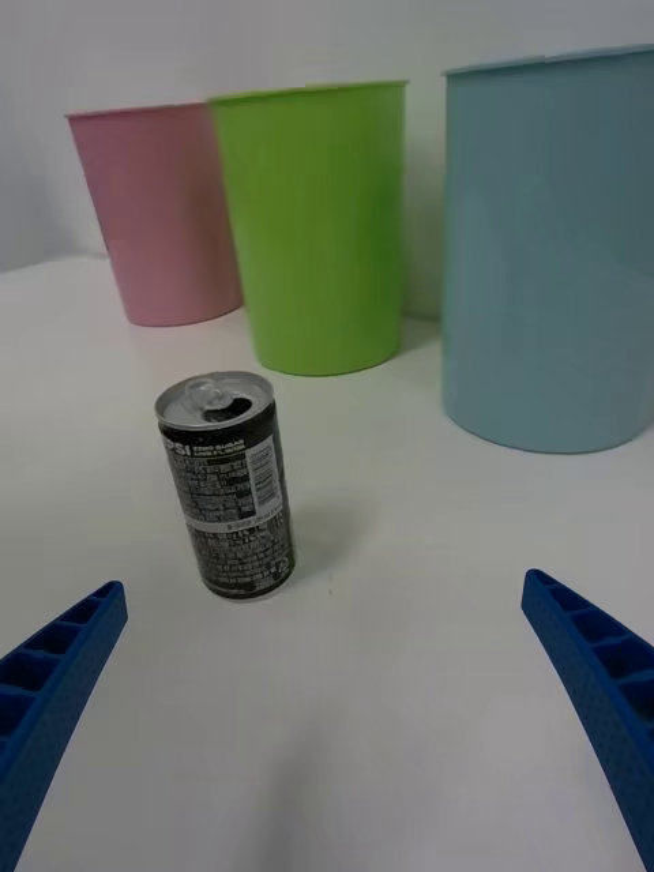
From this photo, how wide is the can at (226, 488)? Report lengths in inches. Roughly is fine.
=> I'd put it at 2 in.
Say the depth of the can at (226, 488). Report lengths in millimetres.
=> The depth is 231 mm.
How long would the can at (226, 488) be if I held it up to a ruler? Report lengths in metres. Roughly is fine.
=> I'd put the can at (226, 488) at 0.11 m.
